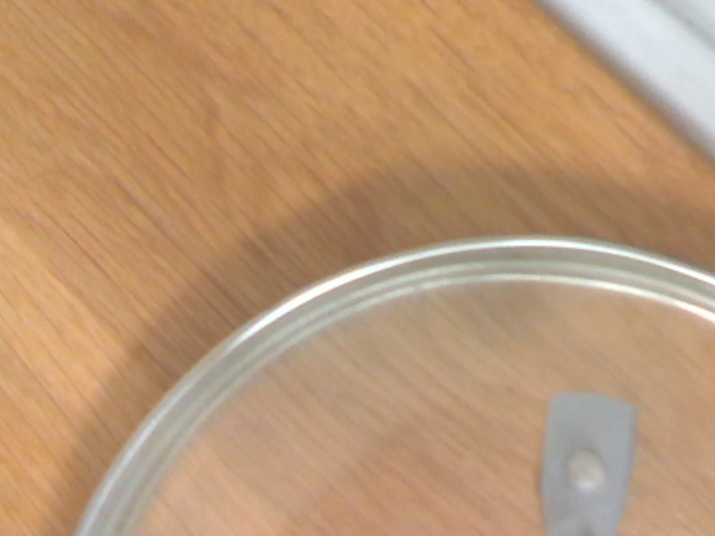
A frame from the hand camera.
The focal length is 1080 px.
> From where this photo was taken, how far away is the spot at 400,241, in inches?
Around 8.0 inches.
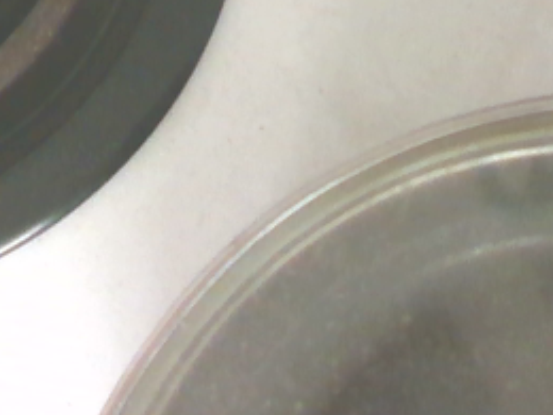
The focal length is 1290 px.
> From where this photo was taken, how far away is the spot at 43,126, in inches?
Around 11.3 inches.
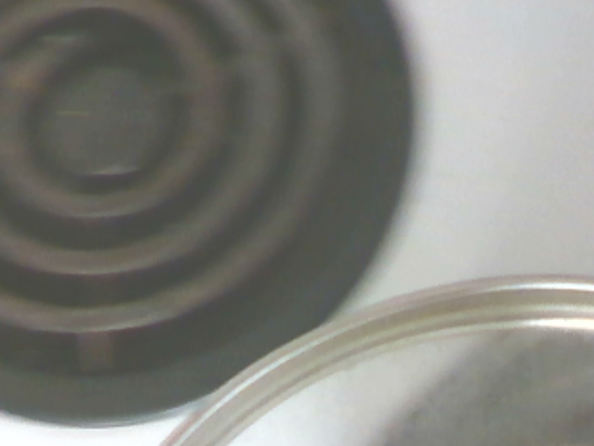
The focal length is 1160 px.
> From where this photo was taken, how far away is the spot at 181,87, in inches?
Around 14.4 inches.
